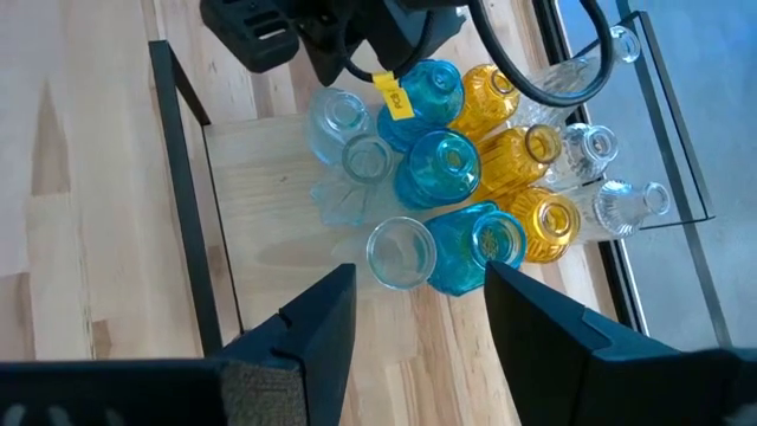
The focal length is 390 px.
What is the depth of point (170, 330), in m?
0.369
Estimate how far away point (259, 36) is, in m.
0.221
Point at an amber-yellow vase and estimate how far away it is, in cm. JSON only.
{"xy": [545, 212], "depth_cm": 33.3}
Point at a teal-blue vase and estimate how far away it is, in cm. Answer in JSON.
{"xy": [479, 236], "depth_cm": 28.2}
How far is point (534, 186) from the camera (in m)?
0.361
